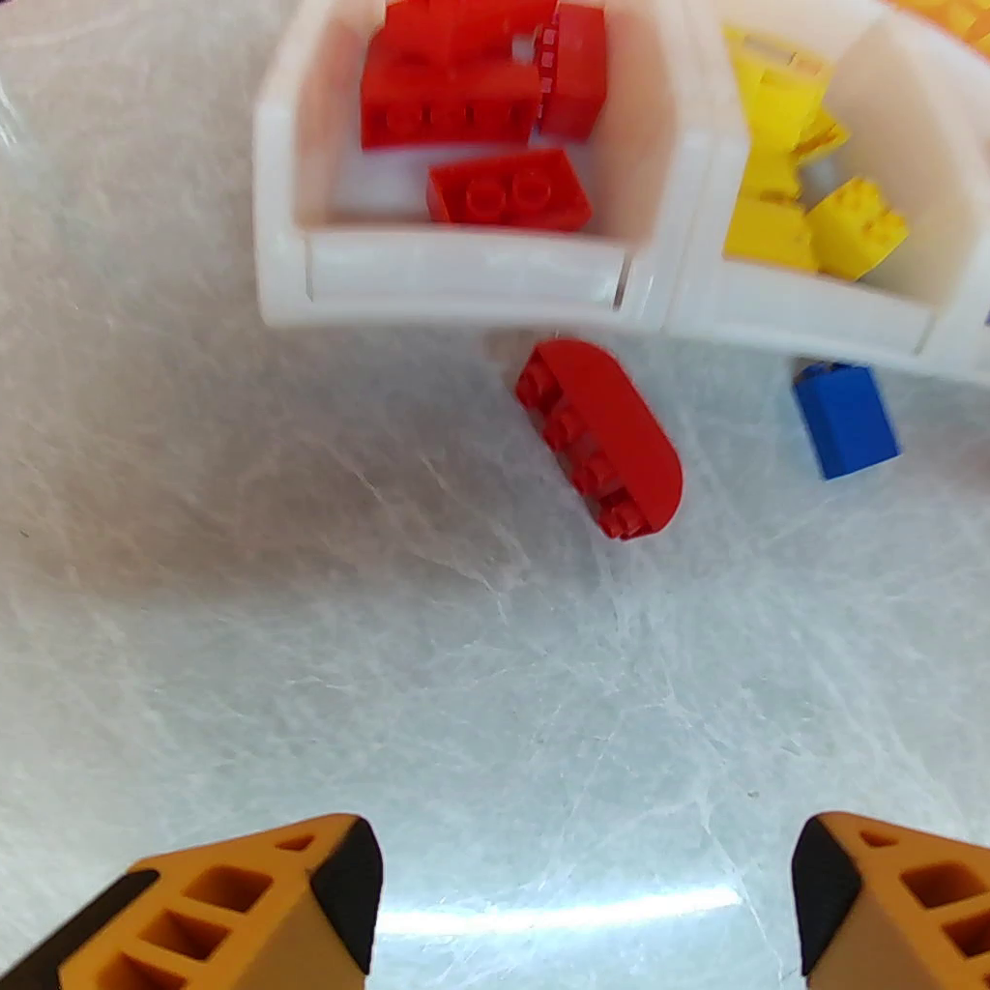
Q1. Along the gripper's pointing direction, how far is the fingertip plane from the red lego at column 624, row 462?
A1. 4.2 inches.

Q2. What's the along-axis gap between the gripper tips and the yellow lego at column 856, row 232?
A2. 6.5 inches.

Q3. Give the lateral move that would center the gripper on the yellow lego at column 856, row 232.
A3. Right by 4.6 inches.

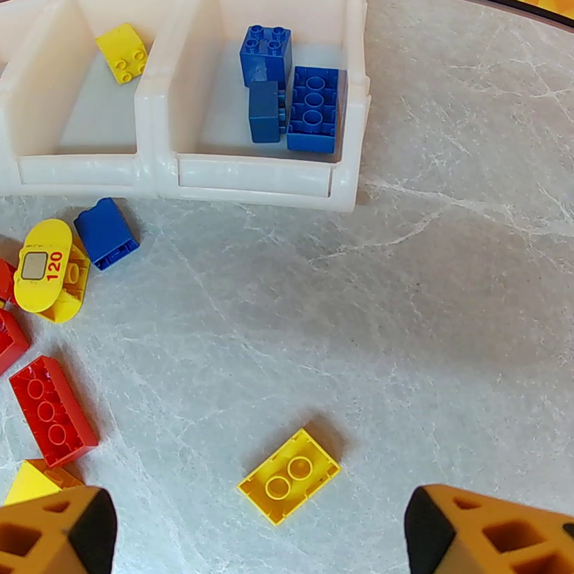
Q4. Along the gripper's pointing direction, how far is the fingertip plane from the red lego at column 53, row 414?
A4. 5.0 inches.

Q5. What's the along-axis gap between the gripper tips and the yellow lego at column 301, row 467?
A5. 3.8 inches.

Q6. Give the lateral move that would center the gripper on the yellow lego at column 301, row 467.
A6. Right by 1.0 inches.

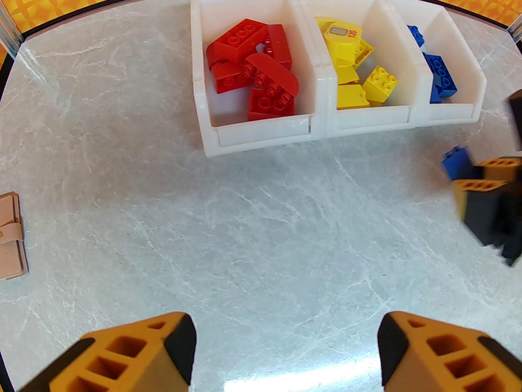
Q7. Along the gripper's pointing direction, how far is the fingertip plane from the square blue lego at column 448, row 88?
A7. 12.0 inches.

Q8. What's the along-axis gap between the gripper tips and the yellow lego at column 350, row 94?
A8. 10.0 inches.

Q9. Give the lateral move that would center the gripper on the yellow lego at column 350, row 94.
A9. Right by 3.7 inches.

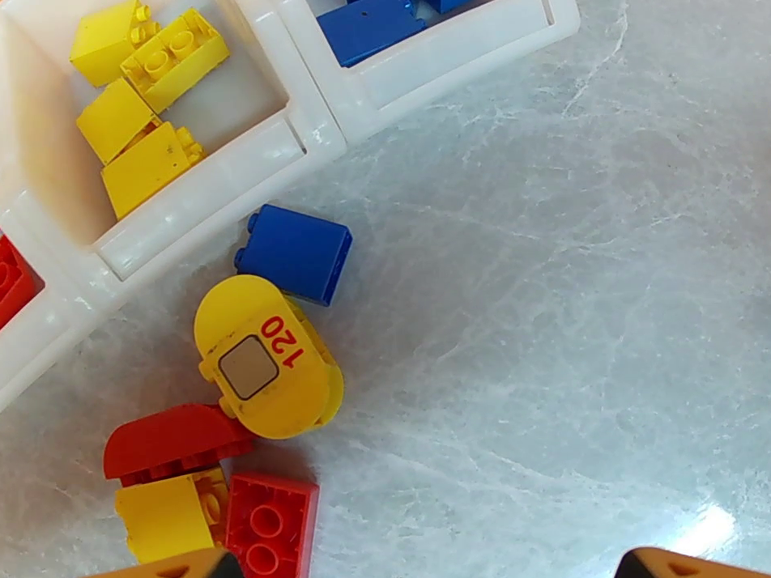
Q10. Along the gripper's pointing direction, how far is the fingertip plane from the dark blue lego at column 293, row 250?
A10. 5.5 inches.

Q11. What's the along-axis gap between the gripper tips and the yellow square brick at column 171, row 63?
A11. 7.7 inches.

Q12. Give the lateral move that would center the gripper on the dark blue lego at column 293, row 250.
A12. Left by 1.5 inches.

